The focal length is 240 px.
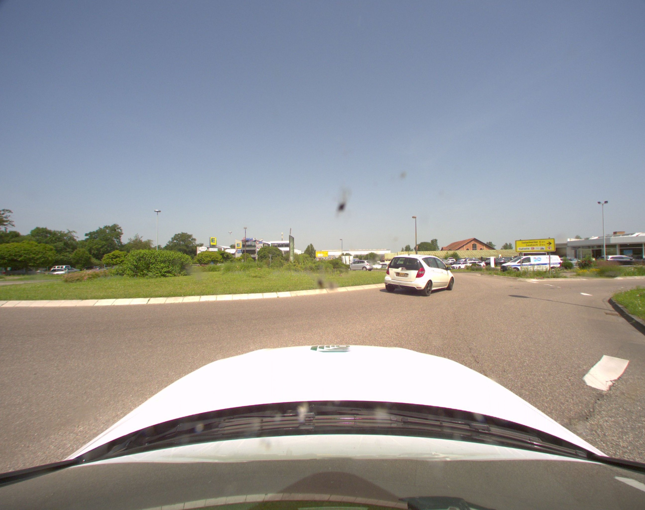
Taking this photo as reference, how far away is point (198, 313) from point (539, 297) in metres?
11.8

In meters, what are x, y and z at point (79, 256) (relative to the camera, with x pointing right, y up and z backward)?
(-66.04, -0.87, -64.29)

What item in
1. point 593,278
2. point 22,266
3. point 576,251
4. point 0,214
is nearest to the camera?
point 593,278

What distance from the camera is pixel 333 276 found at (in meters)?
15.3

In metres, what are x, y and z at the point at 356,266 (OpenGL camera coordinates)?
(4.30, -1.75, -34.59)

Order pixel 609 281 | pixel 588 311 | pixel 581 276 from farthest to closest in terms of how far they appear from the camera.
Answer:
pixel 581 276 > pixel 609 281 > pixel 588 311

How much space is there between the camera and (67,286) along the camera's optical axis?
38.3 ft

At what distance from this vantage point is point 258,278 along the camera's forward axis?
1269 centimetres

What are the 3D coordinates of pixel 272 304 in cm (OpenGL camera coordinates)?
(-165, -154, -736)

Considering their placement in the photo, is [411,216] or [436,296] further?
[411,216]

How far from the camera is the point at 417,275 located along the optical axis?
28.6 ft

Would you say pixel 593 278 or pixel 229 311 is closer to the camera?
pixel 229 311

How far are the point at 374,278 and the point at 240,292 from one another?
8420mm

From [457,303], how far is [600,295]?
7.53 m

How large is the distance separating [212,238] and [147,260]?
5256cm

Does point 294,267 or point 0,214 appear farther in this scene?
point 0,214

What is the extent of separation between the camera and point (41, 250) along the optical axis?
118 feet

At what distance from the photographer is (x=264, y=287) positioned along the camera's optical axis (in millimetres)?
9499

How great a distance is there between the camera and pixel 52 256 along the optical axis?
37656mm

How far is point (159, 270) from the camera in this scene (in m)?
14.7

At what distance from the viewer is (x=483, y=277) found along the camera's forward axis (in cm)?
2049

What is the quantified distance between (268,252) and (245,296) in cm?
4888

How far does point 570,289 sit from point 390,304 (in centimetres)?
1098
